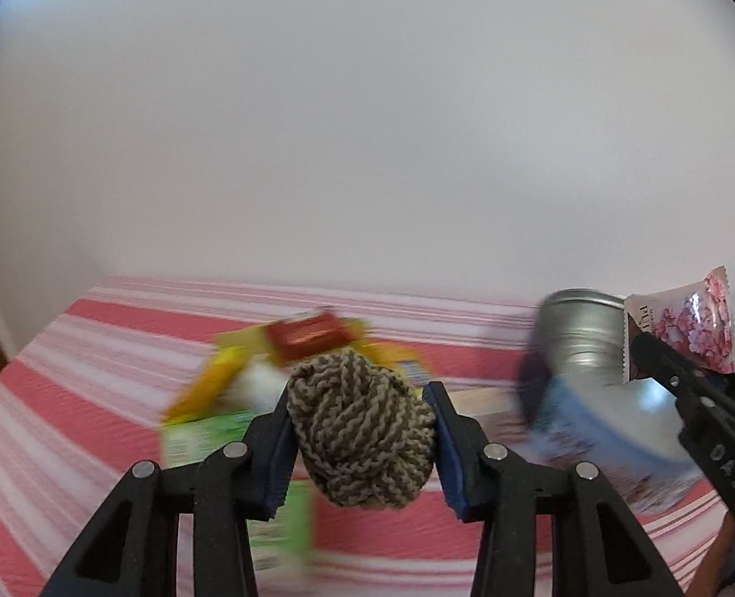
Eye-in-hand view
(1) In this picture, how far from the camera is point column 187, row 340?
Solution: 327 millimetres
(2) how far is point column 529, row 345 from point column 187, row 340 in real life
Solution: 353 millimetres
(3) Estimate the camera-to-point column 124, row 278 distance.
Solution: 453 millimetres
